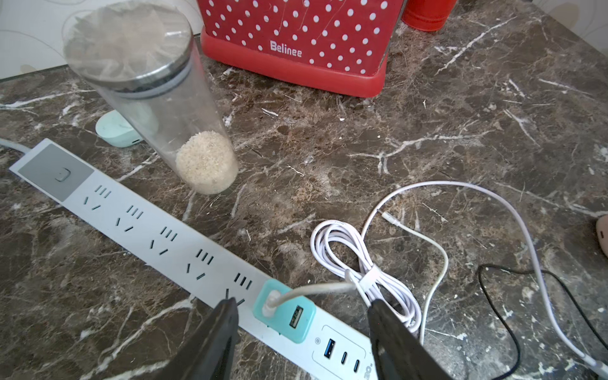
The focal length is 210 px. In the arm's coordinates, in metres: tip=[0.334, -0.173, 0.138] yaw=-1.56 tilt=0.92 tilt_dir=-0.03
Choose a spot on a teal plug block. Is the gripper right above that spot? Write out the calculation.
Teal plug block: at (286, 319)
Where the gripper would land: (297, 306)
Gap right in the image ≈ -0.008 m
Gap up in the image ≈ -0.007 m
Image right, in the arm's axes = (cos(yaw), sin(yaw)) = (cos(-1.56), sin(-1.56)) = (0.011, -1.000)
Image up, in the arm's axes = (-sin(yaw), cos(yaw)) = (1.000, 0.011)
Move = gap right × image right + gap up × image up = -0.008 × (0.011, -1.000) + (-0.007) × (1.000, 0.011) = (-0.007, 0.008) m
Goal = tip + move = (0.334, -0.173) + (-0.007, 0.008) = (0.327, -0.165) m
Distance to move = √((-0.007)² + 0.008²) = 0.011 m
Lined up (within 0.02 m)? 0.011 < 0.02, so yes
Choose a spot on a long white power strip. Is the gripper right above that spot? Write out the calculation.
Long white power strip: at (157, 230)
Where the gripper would land: (297, 306)
Gap right in the image ≈ -0.132 m
Gap up in the image ≈ 0.060 m
Image right, in the arm's axes = (cos(yaw), sin(yaw)) = (cos(-1.56), sin(-1.56)) = (0.011, -1.000)
Image up, in the arm's axes = (-sin(yaw), cos(yaw)) = (1.000, 0.011)
Move = gap right × image right + gap up × image up = -0.132 × (0.011, -1.000) + 0.060 × (1.000, 0.011) = (0.059, 0.133) m
Goal = tip + move = (0.334, -0.173) + (0.059, 0.133) = (0.393, -0.040) m
Distance to move = √(0.059² + 0.133²) = 0.145 m
Lined up (within 0.02 m)? 0.145 ≥ 0.02, so no
